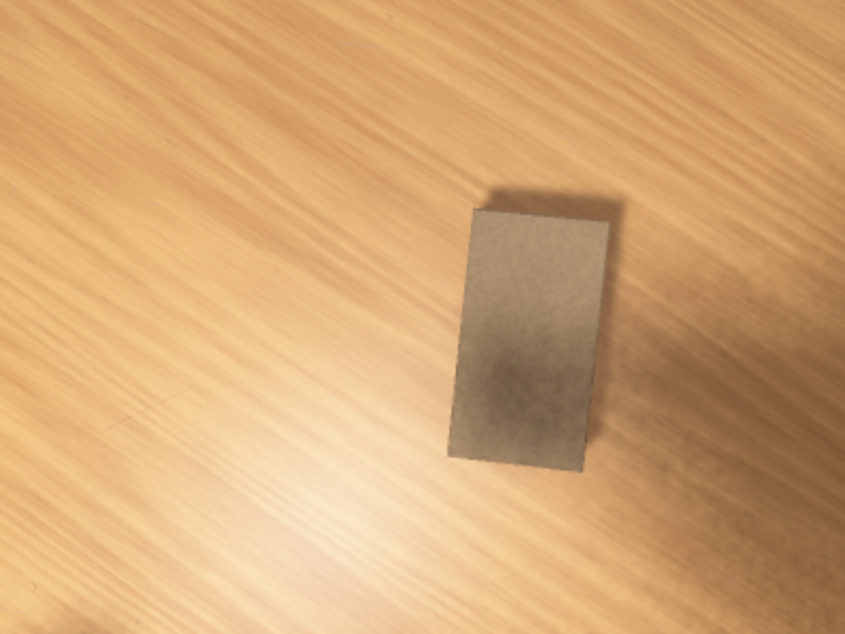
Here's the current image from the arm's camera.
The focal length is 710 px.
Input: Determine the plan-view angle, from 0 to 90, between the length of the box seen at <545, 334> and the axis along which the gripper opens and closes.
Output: 84 deg
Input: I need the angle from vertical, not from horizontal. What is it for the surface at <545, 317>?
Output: 90 deg
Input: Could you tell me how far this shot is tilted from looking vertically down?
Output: 5 deg
